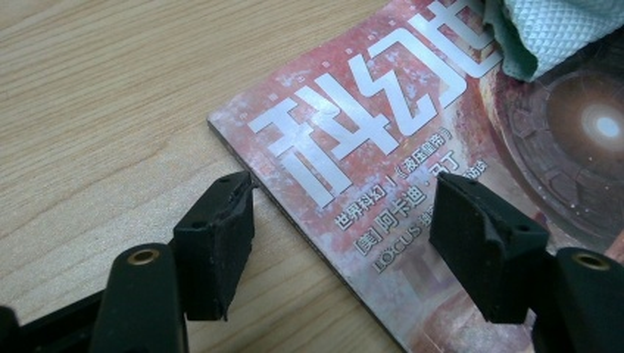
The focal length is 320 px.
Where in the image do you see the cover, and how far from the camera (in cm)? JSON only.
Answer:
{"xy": [412, 147], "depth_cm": 11.9}

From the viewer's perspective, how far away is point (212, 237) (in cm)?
6.5

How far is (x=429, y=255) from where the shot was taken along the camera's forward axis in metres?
0.104

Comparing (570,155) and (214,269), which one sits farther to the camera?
(570,155)

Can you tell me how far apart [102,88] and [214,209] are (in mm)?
88

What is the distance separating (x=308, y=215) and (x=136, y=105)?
78 millimetres

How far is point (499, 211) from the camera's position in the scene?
71 millimetres

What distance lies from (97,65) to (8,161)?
47mm

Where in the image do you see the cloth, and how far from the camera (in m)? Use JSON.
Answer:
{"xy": [552, 30], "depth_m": 0.129}

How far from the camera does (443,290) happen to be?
0.329ft

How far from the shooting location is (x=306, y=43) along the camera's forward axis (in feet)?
0.462

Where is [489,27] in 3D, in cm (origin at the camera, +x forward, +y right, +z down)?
(14.4, 8.0, -6.8)

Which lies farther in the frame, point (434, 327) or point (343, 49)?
point (343, 49)

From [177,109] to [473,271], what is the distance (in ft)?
0.366

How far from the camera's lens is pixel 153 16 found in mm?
138

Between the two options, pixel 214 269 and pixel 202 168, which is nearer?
pixel 214 269

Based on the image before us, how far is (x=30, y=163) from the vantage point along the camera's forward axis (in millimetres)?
108

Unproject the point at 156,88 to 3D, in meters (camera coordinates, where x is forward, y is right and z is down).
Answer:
(0.124, -0.061, -0.034)

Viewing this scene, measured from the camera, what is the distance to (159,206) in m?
0.107
